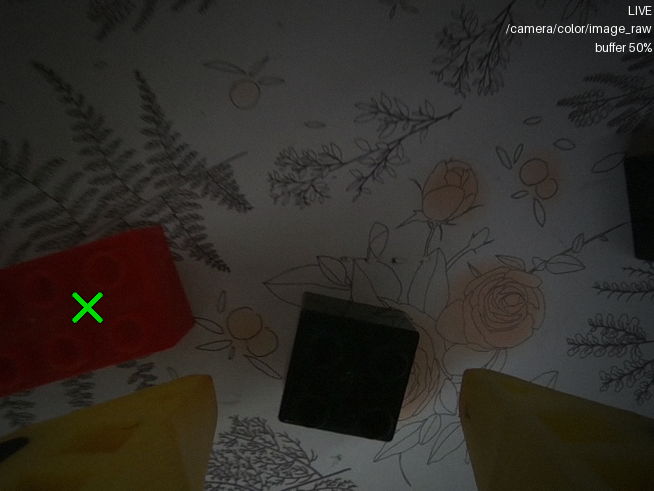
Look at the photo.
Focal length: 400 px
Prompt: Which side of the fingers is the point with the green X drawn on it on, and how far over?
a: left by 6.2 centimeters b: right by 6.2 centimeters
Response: a

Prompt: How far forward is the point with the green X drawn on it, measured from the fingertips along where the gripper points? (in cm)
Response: 1.1 centimeters

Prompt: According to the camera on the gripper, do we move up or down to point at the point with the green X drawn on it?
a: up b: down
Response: a

